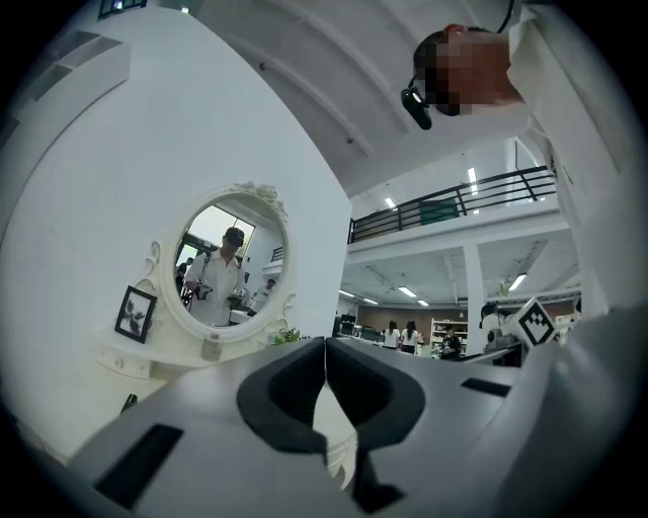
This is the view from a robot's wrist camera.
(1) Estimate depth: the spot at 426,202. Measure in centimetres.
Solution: 314.0 cm.
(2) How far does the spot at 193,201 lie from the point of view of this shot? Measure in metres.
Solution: 0.464 m.
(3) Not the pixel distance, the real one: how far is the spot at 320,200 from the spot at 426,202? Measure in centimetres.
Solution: 339.3 cm.
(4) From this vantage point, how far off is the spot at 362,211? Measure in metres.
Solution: 5.349 m.
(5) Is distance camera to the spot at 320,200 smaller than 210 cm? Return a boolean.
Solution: True
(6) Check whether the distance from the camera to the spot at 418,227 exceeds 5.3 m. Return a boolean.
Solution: False
